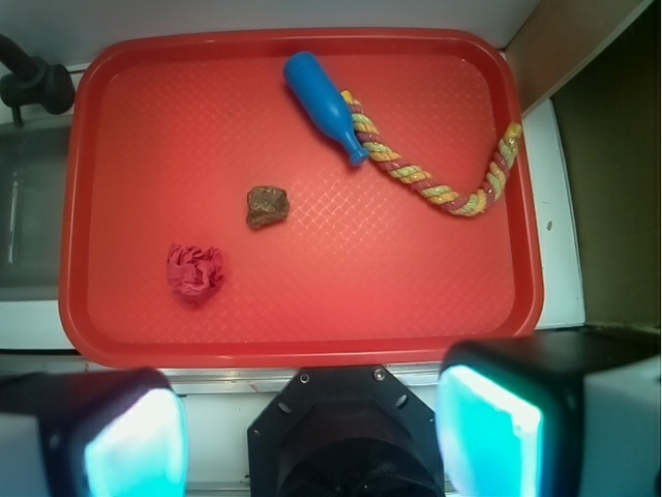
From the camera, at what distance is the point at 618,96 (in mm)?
243

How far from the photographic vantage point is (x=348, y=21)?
30.1 cm

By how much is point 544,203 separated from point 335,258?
204mm

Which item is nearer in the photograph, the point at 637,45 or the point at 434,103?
the point at 637,45

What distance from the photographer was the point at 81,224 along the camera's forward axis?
28.7 cm

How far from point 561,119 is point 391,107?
0.554 feet

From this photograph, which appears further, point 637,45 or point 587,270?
point 587,270

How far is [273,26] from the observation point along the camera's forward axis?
30.3cm

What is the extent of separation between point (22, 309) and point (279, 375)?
0.792 feet

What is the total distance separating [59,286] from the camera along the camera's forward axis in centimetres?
27.4

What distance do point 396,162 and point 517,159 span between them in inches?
4.43

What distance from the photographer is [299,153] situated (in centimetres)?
30.3

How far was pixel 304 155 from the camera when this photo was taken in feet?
0.994

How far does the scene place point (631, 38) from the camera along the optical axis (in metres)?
0.216

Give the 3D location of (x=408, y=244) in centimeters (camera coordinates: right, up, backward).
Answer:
(8.2, 0.8, -29.8)

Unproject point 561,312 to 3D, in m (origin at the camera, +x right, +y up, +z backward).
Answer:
(0.226, -0.054, -0.299)

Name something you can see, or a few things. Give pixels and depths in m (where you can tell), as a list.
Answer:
- braided rope (382, 148)
- red paper (194, 271): 0.260 m
- orange-red tray (414, 281): 0.295 m
